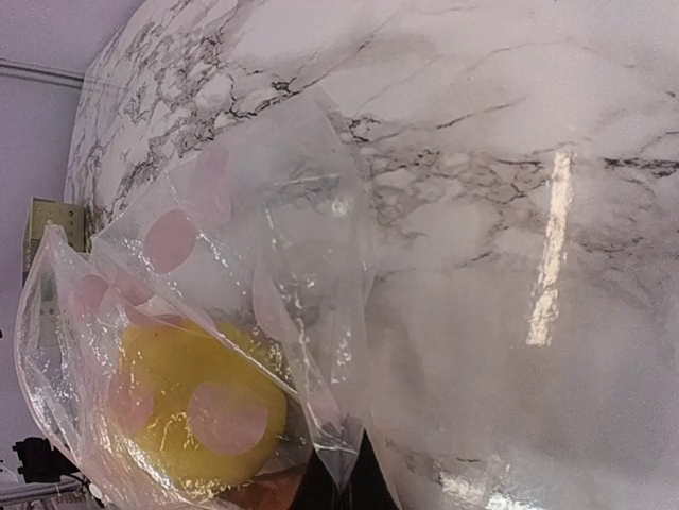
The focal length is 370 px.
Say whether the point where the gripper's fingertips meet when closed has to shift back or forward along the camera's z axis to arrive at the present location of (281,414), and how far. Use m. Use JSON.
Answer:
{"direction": "forward", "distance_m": 0.021}

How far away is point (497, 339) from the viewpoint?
0.10 meters

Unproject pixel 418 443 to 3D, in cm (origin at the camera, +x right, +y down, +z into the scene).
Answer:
(3.1, 6.8, 11.5)

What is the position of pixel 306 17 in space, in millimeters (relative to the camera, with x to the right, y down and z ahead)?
(-12, -116, 156)

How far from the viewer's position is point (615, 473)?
2.79 inches

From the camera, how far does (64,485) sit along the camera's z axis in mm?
653

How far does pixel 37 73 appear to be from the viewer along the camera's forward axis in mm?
551

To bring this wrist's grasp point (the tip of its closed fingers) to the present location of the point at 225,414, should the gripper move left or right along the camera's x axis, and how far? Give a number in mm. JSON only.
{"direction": "left", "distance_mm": 36}

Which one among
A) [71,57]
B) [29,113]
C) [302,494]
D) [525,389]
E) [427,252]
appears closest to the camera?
[302,494]

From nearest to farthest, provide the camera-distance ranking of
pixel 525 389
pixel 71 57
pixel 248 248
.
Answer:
1. pixel 525 389
2. pixel 248 248
3. pixel 71 57

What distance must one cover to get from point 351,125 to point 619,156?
9.6 cm

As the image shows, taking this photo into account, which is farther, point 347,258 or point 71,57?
point 71,57

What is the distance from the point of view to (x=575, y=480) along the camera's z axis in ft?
0.26

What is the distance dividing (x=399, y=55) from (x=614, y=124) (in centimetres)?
8.0

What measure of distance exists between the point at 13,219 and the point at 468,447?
882mm

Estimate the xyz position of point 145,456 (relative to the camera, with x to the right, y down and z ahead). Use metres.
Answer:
(-0.065, 0.072, 0.104)

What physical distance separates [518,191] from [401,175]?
4.1 centimetres

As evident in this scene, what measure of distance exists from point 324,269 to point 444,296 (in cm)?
4.3

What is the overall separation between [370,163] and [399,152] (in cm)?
1.2

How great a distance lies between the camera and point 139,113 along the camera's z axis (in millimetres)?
299

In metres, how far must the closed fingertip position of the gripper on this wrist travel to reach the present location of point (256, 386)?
0.04

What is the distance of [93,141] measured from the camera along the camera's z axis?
0.43m

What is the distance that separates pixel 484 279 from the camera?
0.10m

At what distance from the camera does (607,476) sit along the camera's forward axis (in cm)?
7.3

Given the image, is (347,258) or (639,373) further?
(347,258)

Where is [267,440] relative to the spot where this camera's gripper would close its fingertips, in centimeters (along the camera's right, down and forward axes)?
(-2.2, 1.1, 1.8)

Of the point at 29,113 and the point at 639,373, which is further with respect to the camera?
the point at 29,113
